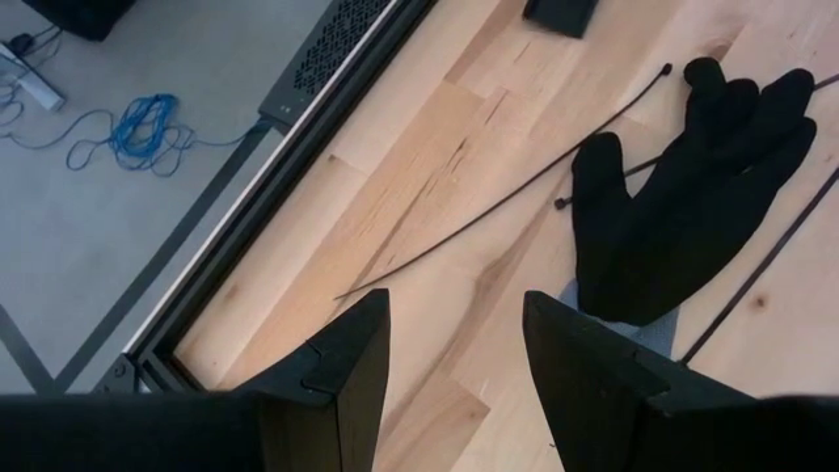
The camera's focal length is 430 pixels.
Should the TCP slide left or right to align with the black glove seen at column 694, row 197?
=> I'd say right.
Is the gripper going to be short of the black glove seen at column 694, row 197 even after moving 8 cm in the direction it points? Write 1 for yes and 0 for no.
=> 1
